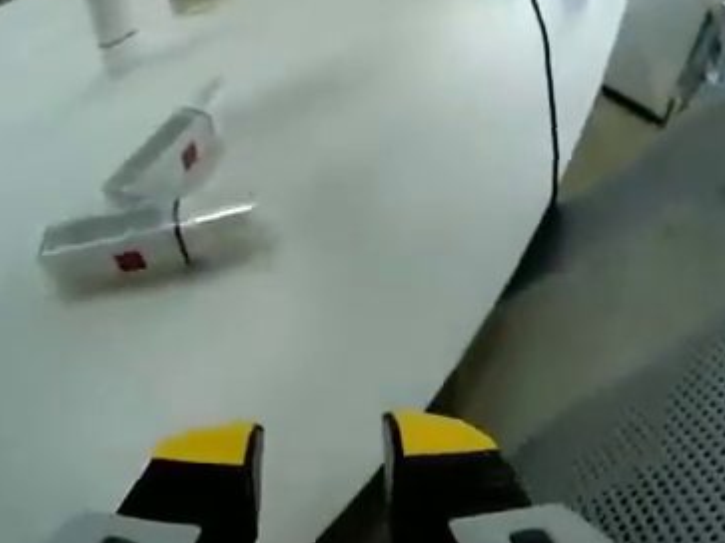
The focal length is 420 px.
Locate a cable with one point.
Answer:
(546, 46)

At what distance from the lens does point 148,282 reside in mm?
203

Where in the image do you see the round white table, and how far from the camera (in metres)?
(376, 124), 0.297 metres

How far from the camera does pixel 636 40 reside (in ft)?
5.155

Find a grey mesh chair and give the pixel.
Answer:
(716,404)

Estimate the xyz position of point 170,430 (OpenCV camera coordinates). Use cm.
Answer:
(-8.0, 7.1, 16.0)

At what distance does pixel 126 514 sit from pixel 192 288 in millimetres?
151

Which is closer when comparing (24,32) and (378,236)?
(378,236)

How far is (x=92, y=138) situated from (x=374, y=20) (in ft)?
1.090

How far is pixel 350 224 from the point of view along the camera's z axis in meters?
0.237

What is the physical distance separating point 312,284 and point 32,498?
0.582 ft

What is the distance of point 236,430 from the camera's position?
101mm

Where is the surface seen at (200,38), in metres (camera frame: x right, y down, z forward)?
(-0.171, -0.248, 0.381)

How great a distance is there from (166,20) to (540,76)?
445 millimetres

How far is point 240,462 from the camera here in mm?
89

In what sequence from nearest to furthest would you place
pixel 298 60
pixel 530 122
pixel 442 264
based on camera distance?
pixel 442 264, pixel 530 122, pixel 298 60

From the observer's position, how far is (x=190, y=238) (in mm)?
196

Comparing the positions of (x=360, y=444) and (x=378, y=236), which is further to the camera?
(x=378, y=236)

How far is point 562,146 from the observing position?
0.982ft

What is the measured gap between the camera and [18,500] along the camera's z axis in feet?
0.407
